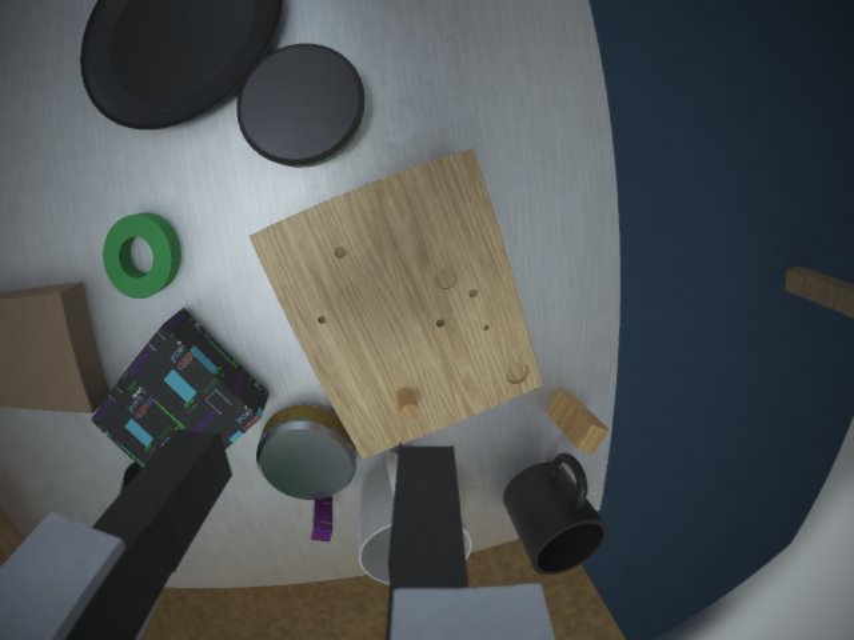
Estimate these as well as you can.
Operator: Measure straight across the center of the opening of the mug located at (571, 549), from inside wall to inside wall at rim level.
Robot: 71 mm
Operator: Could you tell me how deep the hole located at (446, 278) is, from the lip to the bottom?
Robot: 3 mm
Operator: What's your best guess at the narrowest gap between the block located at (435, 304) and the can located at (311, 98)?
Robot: 26 mm
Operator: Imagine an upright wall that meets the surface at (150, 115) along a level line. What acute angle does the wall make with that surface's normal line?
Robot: 22 deg
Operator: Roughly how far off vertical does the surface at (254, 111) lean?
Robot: 90 deg
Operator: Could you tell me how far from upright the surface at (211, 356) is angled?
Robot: 0 deg
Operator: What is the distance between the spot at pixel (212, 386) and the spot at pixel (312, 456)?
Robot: 98 mm
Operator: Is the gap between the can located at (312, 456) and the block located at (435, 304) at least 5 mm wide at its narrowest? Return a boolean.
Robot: true
